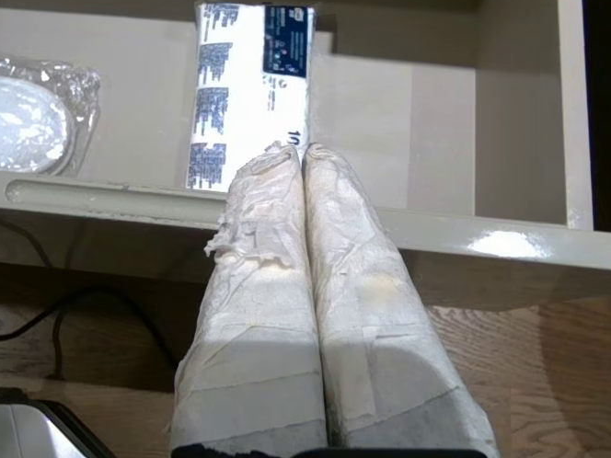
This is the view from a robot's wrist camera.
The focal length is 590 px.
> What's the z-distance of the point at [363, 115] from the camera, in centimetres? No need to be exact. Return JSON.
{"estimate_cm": 53}
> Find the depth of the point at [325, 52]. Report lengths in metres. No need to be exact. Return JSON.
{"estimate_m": 0.54}
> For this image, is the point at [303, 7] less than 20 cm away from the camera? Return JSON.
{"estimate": false}
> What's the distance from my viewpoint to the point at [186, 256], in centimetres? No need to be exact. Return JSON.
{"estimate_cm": 36}
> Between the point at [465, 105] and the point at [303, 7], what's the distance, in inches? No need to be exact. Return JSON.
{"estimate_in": 7}
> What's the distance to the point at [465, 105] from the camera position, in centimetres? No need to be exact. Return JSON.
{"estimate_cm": 54}
